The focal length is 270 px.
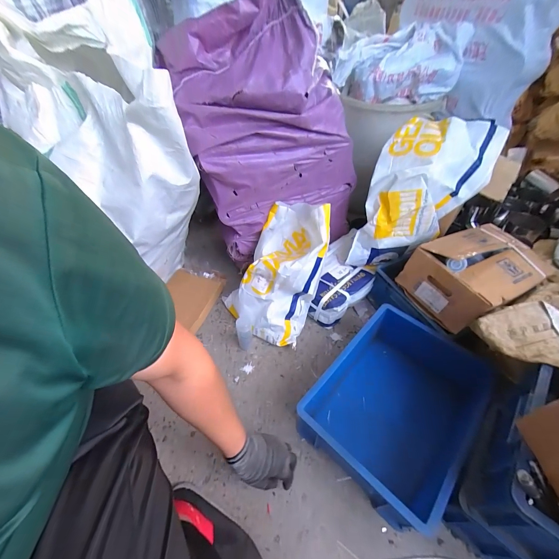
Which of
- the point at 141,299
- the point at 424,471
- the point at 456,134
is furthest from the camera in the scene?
the point at 456,134

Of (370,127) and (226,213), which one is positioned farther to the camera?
(370,127)

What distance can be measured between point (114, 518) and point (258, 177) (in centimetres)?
70.8

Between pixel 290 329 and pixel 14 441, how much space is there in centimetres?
69.6

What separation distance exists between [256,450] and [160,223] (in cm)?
54.4

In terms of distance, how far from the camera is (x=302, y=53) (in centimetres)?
60.8

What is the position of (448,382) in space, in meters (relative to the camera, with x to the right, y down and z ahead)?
(0.416, 0.255, 0.661)

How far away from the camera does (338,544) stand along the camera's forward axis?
0.53 m

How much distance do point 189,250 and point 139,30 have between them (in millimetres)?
678

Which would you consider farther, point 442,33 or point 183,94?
point 442,33

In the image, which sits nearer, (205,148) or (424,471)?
(424,471)

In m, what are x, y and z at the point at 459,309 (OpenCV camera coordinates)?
(0.435, 0.072, 0.647)

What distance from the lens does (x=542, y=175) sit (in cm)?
114.3

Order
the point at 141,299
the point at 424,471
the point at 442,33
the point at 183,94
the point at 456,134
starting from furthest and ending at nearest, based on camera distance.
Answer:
the point at 442,33, the point at 456,134, the point at 183,94, the point at 424,471, the point at 141,299

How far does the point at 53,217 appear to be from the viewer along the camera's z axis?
0.534 ft

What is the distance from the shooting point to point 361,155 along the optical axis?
1.18 meters

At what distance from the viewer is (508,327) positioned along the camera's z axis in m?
0.55

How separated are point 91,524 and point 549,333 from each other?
2.512 ft

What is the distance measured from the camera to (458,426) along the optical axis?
0.60 m

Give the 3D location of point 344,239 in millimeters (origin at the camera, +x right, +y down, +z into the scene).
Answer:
(242, -150, 1002)

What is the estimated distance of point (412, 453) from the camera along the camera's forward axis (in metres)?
0.61

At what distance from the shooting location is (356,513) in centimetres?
56.2

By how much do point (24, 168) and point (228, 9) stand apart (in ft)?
2.15
